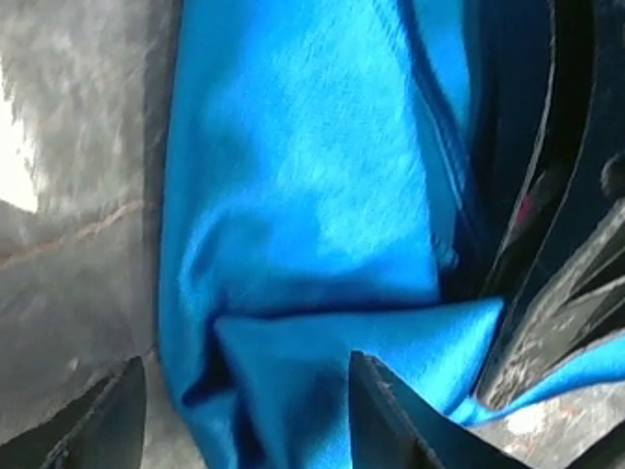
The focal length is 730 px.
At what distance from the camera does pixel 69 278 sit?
0.444 ft

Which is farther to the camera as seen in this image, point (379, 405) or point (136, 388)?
point (136, 388)

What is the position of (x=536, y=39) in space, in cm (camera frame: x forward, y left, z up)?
(16.8, -4.9, 4.3)

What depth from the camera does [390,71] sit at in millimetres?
163

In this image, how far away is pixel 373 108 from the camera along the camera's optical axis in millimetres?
163

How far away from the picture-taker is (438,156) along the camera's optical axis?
18.6 cm

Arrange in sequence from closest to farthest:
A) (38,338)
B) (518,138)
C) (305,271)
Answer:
1. (38,338)
2. (305,271)
3. (518,138)

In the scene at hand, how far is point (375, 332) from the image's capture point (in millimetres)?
170

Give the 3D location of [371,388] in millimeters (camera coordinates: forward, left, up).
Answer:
(123, -10, -26)

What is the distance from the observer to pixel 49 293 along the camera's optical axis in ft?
0.437

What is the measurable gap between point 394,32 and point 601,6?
0.041m

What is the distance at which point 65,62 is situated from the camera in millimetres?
126

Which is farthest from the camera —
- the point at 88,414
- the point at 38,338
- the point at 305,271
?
the point at 305,271

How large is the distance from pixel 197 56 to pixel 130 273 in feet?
0.145

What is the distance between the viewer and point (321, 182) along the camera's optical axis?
15.9cm

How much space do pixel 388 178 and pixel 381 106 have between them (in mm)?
17

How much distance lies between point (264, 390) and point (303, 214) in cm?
3.8

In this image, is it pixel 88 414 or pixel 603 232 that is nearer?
pixel 88 414

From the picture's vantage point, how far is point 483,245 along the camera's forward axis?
19.7 centimetres

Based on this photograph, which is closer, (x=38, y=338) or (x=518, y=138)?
(x=38, y=338)

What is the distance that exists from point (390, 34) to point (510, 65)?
0.115 ft

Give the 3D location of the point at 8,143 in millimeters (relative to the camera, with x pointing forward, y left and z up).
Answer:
(122, 52, 16)

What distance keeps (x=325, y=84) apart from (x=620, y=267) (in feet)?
0.292
